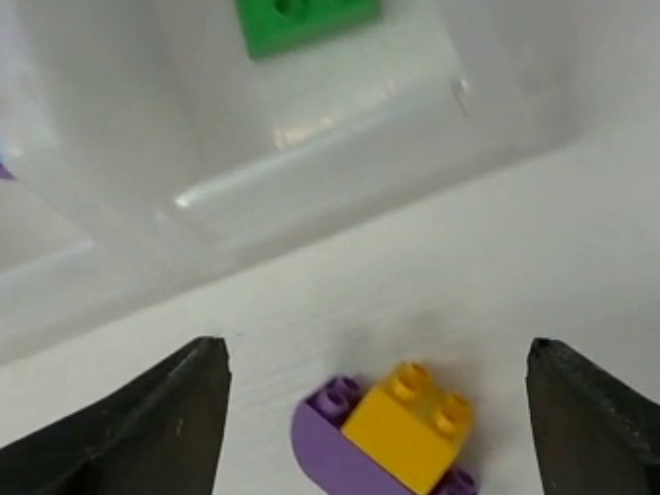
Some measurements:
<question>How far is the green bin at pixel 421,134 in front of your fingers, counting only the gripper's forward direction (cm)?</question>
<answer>8.6</answer>
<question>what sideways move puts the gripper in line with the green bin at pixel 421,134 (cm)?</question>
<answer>right by 1.3</answer>
